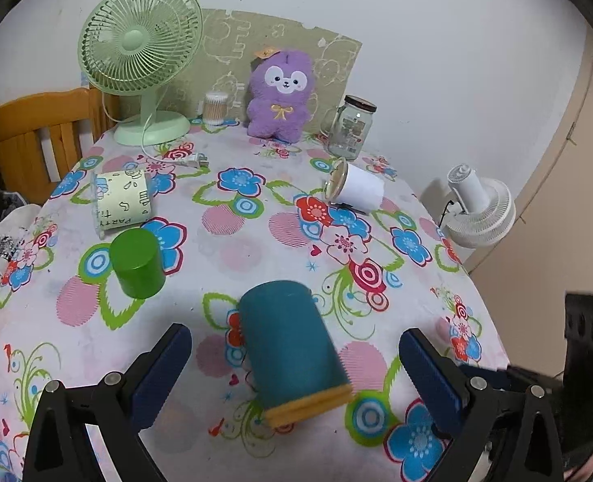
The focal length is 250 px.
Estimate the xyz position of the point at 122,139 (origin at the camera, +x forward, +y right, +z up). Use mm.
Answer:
(382, -345, 208)

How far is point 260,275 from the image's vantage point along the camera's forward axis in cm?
26.1

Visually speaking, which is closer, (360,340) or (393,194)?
(360,340)

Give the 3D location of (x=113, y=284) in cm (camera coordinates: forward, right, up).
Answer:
(20.1, -18.4, -4.1)

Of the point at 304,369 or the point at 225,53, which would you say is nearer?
the point at 304,369

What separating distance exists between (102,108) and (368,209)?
63.5cm

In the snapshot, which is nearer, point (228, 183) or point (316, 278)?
point (316, 278)

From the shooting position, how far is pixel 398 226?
40.6 cm

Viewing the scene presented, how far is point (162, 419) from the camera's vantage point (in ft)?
0.444

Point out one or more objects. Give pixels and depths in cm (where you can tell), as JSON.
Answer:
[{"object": "green fan", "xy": [141, 51]}, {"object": "glass jar", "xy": [350, 127]}, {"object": "printed cup", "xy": [122, 200], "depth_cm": 21.7}, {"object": "purple plush toy", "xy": [279, 92], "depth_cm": 45.5}, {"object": "teal cup", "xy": [291, 345], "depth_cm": 15.7}, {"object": "white cup", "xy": [359, 188], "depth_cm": 35.4}]

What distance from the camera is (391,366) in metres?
0.221

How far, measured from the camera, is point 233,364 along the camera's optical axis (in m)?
0.187

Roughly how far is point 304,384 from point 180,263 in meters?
0.177

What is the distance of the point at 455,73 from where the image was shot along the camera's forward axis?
0.516 m

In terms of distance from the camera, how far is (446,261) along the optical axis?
1.244 feet

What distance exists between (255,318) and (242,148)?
0.376 metres

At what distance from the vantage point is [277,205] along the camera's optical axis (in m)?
0.354

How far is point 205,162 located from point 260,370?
334 millimetres
